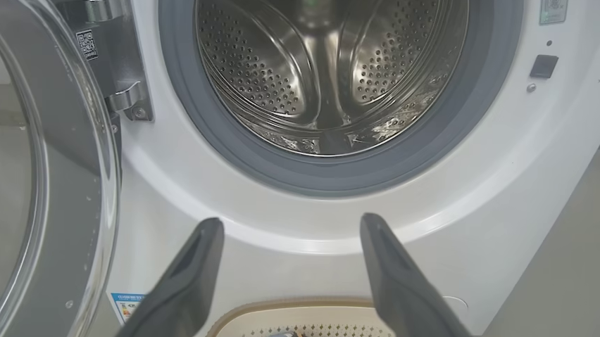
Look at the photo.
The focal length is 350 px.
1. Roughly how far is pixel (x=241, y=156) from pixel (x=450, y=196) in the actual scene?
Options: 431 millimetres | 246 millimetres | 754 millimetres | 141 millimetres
246 millimetres
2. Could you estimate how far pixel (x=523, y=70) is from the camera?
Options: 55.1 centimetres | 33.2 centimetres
33.2 centimetres
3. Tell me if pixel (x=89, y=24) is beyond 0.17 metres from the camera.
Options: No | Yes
Yes
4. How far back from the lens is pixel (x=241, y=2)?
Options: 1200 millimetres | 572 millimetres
572 millimetres
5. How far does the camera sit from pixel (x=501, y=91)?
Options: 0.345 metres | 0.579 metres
0.345 metres
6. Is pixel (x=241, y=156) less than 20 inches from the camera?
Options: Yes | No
Yes
